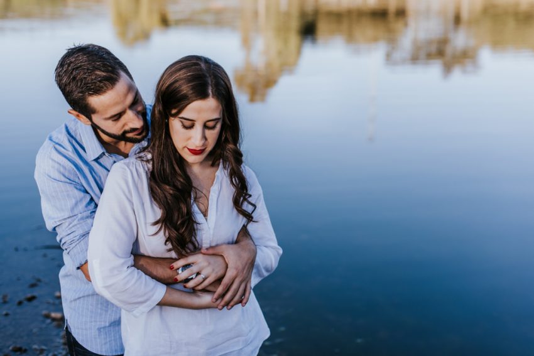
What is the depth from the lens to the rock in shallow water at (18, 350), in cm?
463.3
